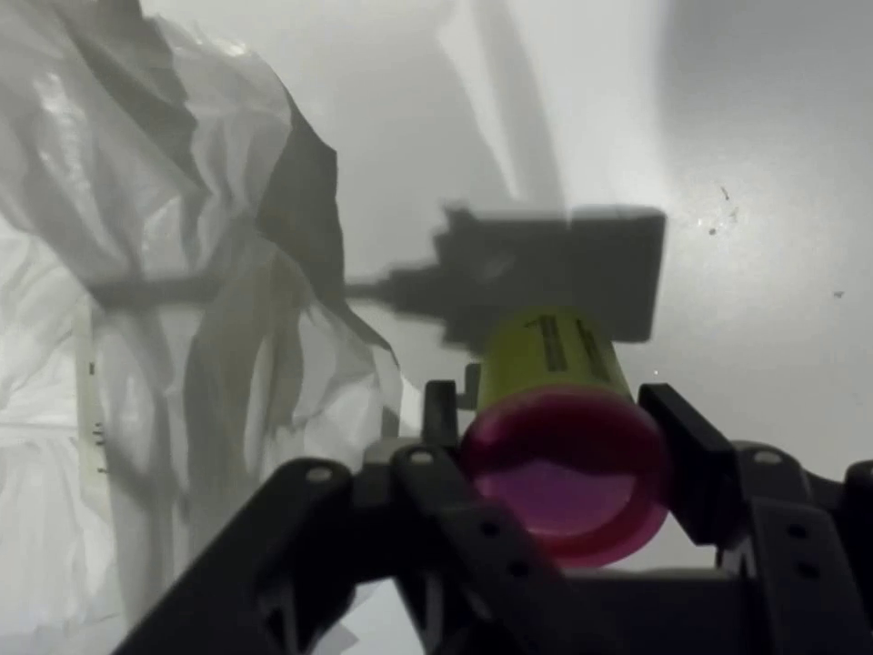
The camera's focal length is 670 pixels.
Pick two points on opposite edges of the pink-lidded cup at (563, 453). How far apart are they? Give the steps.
True span ≈ 6.4 cm
Endpoints: (496, 333), (622, 558)
Span in the image = √((622 − 496)² + (558 − 333)²) = 258 px
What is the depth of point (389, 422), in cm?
22.3
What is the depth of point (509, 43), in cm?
18.0
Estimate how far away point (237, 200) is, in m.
0.201
